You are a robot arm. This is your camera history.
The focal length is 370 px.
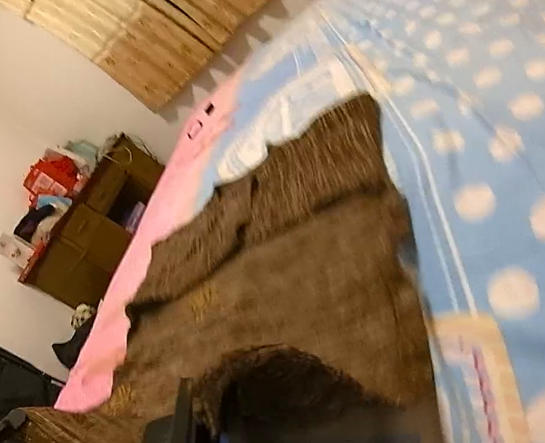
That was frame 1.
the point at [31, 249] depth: 1.78 meters.
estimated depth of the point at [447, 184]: 0.25 meters.
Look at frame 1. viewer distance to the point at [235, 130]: 0.79 meters.
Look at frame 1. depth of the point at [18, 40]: 1.96 meters.
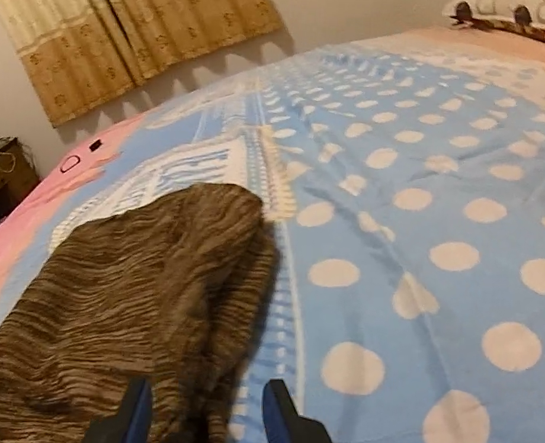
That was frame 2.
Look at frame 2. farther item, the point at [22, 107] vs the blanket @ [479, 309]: The point at [22, 107].
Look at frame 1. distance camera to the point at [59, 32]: 1.94 meters.
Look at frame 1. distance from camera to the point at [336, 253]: 0.29 meters.
